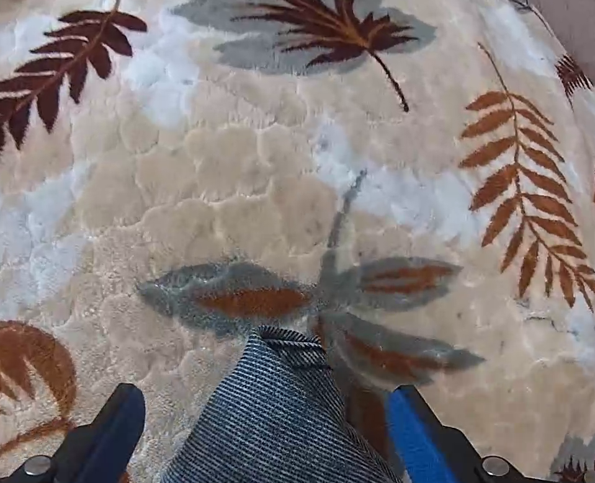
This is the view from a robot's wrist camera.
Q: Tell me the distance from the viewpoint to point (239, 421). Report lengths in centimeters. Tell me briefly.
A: In camera coordinates, point (239, 421) has a depth of 10.9 centimeters.
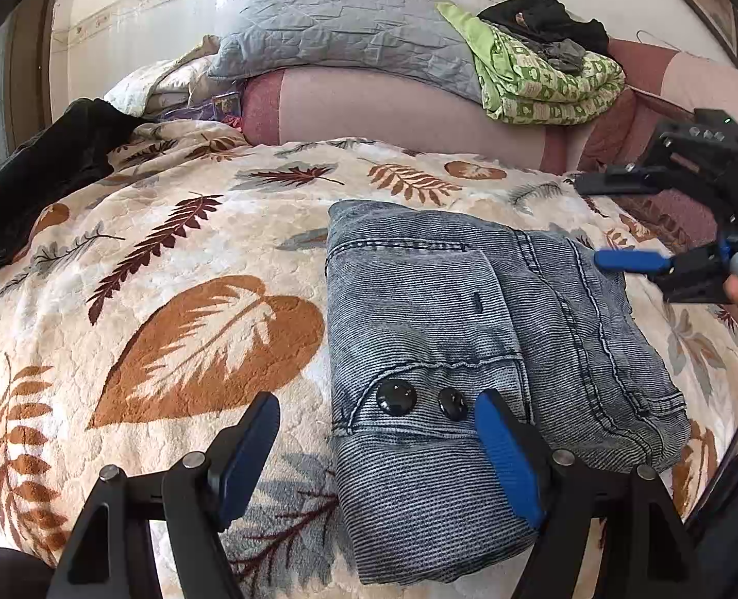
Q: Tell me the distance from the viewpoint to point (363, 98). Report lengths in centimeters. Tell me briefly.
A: In camera coordinates, point (363, 98) has a depth of 56.6 centimeters.
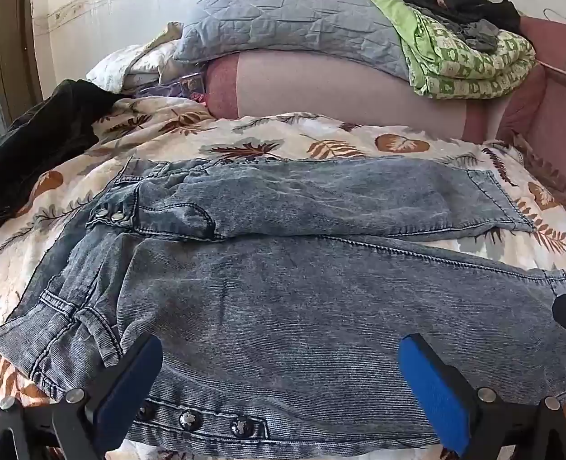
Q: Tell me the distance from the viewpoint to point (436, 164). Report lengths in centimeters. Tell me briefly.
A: In camera coordinates, point (436, 164) has a depth of 36.3 centimeters.
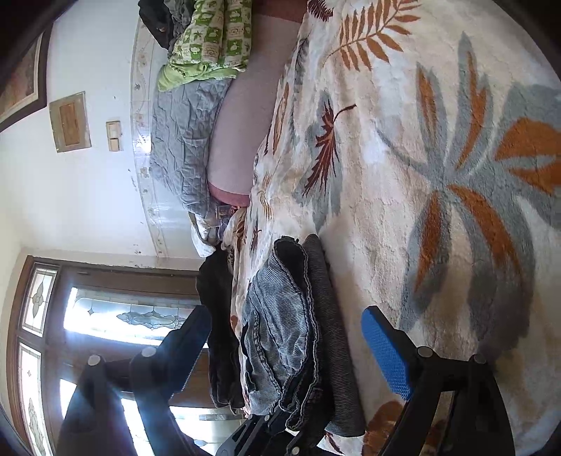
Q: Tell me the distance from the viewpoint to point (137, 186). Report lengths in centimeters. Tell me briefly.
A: In camera coordinates, point (137, 186) has a depth of 95.9 centimeters.
